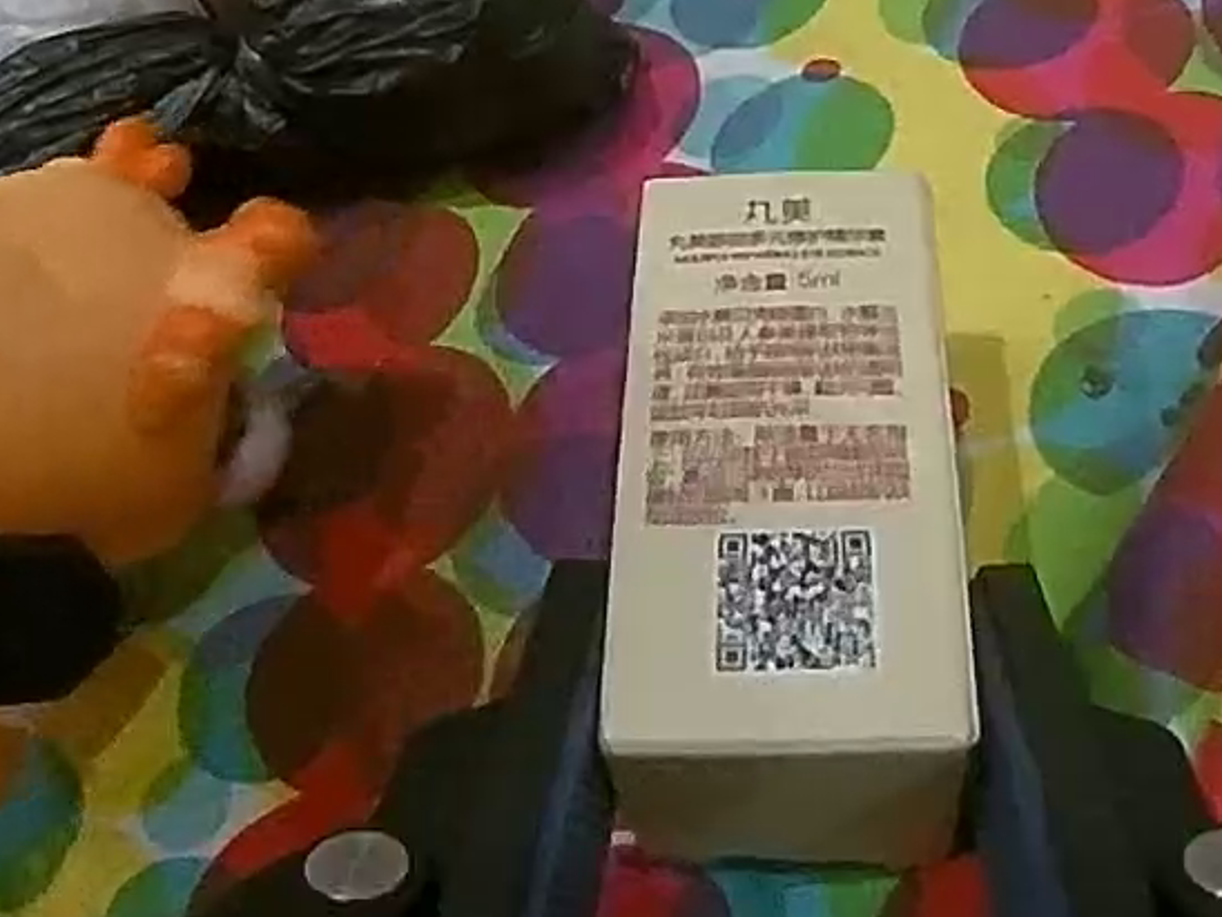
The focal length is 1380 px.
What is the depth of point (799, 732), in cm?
9.7
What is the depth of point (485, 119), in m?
0.182
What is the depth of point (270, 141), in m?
0.184
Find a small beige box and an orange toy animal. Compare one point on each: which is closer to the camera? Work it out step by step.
Small beige box: at (786, 587), depth ≈ 10.4 cm
Orange toy animal: at (54, 344), depth ≈ 13.0 cm
Depths: 10.4 < 13.0
Closer to the camera: small beige box
